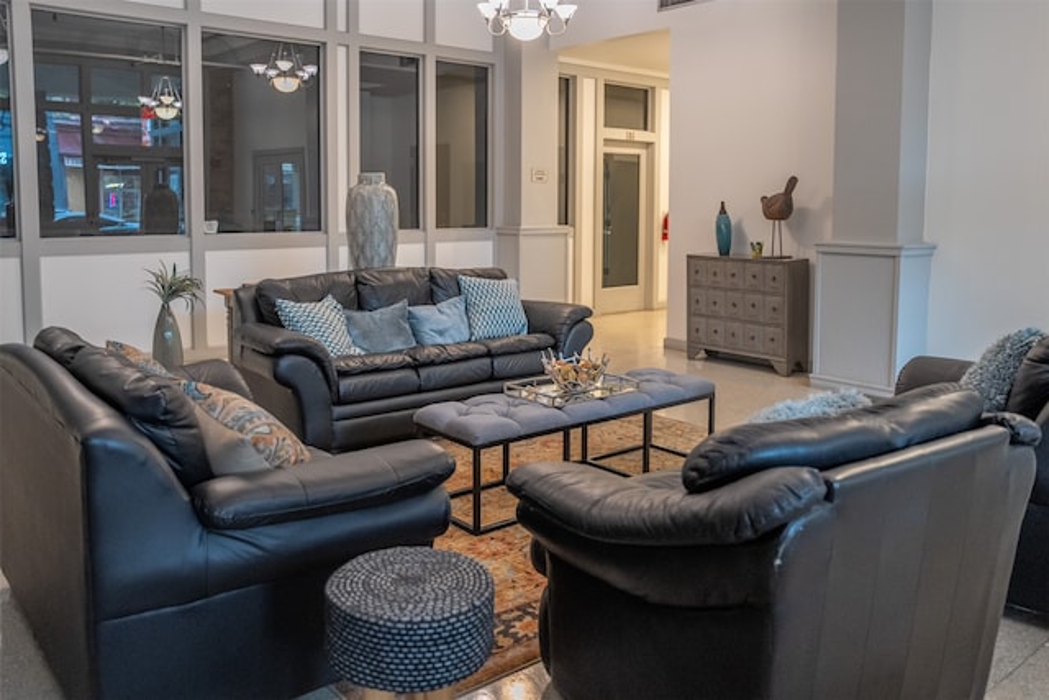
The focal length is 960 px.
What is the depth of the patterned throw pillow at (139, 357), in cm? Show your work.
Opposite edges: (107, 340), (174, 376)
True size: about 23.6 cm
Size in pixels = sqrt((174 - 107)^2 + (376 - 340)^2) = 76 px
Distance from the camera = focal length * true size / size in pixels = 960 * 23.6 / 76 = 298.1 cm
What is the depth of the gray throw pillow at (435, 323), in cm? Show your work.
Opposite edges: (410, 328), (467, 317)
True size: about 34.3 cm
Size in pixels = sqrt((467 - 410)^2 + (328 - 317)^2) = 58 px
Distance from the camera = focal length * true size / size in pixels = 960 * 34.3 / 58 = 567.7 cm
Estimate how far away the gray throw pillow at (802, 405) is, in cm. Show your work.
Opposite edges: (748, 418), (872, 403)
True size: about 33.5 cm
Size in pixels = sqrt((872 - 748)^2 + (418 - 403)^2) = 125 px
Distance from the camera = focal length * true size / size in pixels = 960 * 33.5 / 125 = 257.3 cm
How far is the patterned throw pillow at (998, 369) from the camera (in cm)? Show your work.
Opposite edges: (1035, 327), (985, 409)
True size: about 31.3 cm
Size in pixels = sqrt((1035 - 985)^2 + (409 - 327)^2) = 96 px
Distance from the camera = focal length * true size / size in pixels = 960 * 31.3 / 96 = 313.0 cm
